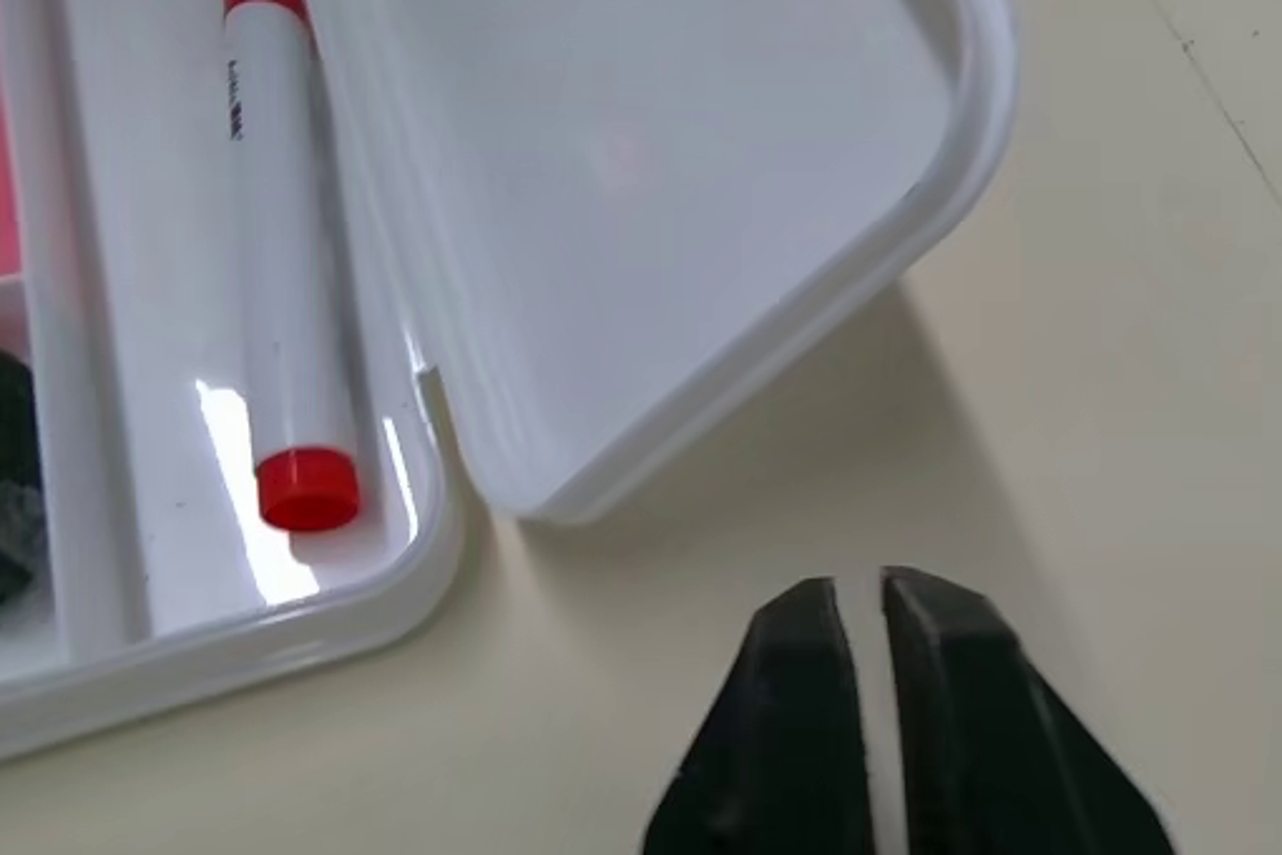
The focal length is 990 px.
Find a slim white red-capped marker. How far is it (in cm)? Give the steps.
Location: (302, 413)
Opposite edges: (237, 220), (319, 211)
Size in the image = √((319 − 237)² + (220 − 211)²) = 82 px
Physical size ≈ 1.3 cm
Depth = focal length × physical size / size in the image = 990 × 1.3 / 82 = 15.7 cm
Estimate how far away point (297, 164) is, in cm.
16.5
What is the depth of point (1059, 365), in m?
0.181
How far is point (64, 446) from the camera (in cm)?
14.1
